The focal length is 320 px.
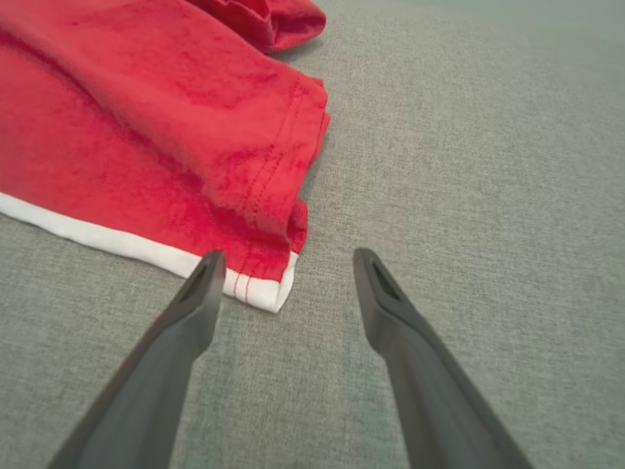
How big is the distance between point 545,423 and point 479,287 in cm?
5.1

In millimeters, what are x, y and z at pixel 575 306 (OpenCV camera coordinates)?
(109, 30, 143)

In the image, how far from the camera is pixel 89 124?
0.409 feet

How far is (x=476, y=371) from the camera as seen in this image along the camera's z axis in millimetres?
125

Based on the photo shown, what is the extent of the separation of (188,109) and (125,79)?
0.098 ft

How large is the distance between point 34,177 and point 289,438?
0.14 metres

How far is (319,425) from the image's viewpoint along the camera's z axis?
0.346 feet

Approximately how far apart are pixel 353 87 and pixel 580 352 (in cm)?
16.8

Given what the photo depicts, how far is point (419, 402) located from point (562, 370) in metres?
0.10

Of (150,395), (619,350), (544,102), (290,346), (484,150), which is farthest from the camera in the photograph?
(544,102)

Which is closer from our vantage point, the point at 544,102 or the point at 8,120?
the point at 8,120

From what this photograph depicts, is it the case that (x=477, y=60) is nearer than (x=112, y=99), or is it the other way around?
(x=112, y=99)

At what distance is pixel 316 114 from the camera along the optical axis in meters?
0.15

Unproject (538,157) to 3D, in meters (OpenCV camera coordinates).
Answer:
(0.121, -0.041, 0.182)

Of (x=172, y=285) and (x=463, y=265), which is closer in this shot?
(x=172, y=285)

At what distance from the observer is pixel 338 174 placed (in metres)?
0.16

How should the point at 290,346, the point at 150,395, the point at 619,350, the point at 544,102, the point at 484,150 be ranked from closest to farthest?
the point at 150,395 → the point at 290,346 → the point at 619,350 → the point at 484,150 → the point at 544,102

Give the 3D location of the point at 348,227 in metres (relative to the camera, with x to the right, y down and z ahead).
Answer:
(0.016, -0.003, 0.143)

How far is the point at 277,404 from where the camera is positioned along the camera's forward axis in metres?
0.11

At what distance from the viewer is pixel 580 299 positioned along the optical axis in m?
0.14

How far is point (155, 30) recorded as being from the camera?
0.14 meters

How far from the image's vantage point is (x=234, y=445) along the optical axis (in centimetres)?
9.9

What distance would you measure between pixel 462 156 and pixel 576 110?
106 millimetres
